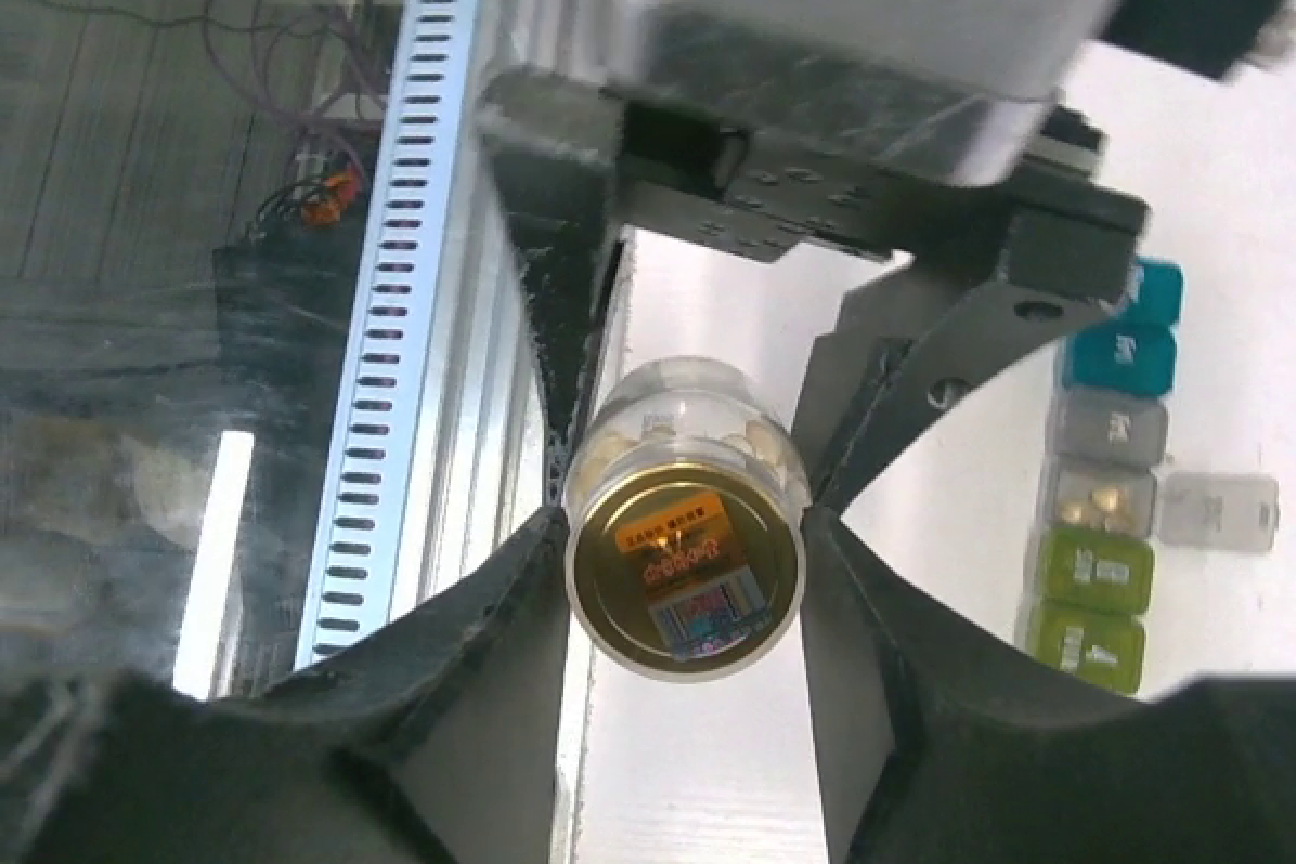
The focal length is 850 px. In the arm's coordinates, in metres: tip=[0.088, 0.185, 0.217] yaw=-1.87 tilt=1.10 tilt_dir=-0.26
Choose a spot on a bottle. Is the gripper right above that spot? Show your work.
Bottle: pixel (685, 494)
Where the gripper would land: (688, 525)
Error right in the image ≈ 0.001 m
Error up in the image ≈ 0.003 m
Image right, in the arm's axes = (cos(yaw), sin(yaw)) = (cos(-1.87), sin(-1.87)) = (-0.295, -0.956)
Image up, in the arm's axes = (-sin(yaw), cos(yaw)) = (0.956, -0.295)
Move = error right × image right + error up × image up = 0.001 × (-0.295, -0.956) + 0.003 × (0.956, -0.295) = (0.003, -0.002) m
New position = tip + move = (0.088, 0.185) + (0.003, -0.002) = (0.091, 0.183) m
Distance to move = √(0.003² + (-0.002)²) = 0.004 m
Lined up (within 0.02 m)? 0.004 < 0.02, so yes
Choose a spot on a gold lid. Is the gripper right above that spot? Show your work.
Gold lid: pixel (685, 583)
Where the gripper would land: (688, 525)
Error right in the image ≈ 0.000 m
Error up in the image ≈ -0.010 m
Image right, in the arm's axes = (cos(yaw), sin(yaw)) = (cos(-1.87), sin(-1.87)) = (-0.295, -0.956)
Image up, in the arm's axes = (-sin(yaw), cos(yaw)) = (0.956, -0.295)
Move = error right × image right + error up × image up = 0.000 × (-0.295, -0.956) + (-0.010) × (0.956, -0.295) = (-0.010, 0.003) m
New position = tip + move = (0.088, 0.185) + (-0.010, 0.003) = (0.078, 0.188) m
Distance to move = √((-0.010)² + 0.003²) = 0.010 m
Lined up (within 0.02 m)? 0.010 < 0.02, so yes
